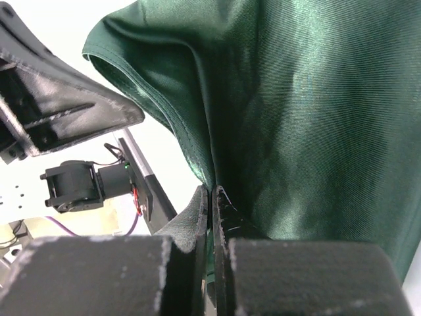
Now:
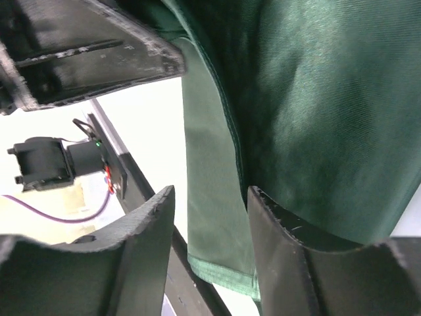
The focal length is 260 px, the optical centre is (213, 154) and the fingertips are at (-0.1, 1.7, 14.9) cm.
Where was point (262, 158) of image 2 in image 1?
[272, 173]
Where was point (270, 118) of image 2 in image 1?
[275, 130]
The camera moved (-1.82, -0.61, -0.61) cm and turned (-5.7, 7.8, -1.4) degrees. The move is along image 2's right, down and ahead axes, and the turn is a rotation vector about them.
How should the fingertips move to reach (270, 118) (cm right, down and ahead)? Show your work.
In image 1: (275, 130)
Lens distortion: small
Corrected for the turn = (275, 130) rotated by (5.7, -7.8, 1.4) degrees = (240, 105)
Shift in x = 240 - 270 = -30 px
Pixels from centre = 240 - 213 = 27 px
Depth = (focal length × move right - pixels from centre × move ahead) / shift = (260 × (-1.82) - 27 × (-0.61)) / (-30) = (-473.2 - (-16.47)) / (-30) = -456.73 / (-30) = 15.2 cm
Right of the camera = (x - centre x) × depth / focal length = (270 - 213) × 15.2 / 260 = 3.3 cm
Down from the camera = (y - centre y) × depth / focal length = (118 - 154) × 15.2 / 260 = -2.1 cm
Offset = (right, down, depth) - fingertips = (3.3, -2.1, 15.2) - (-0.1, 1.7, 14.9) = (3.4, -3.8, 0.3) cm
Between the fingers? no
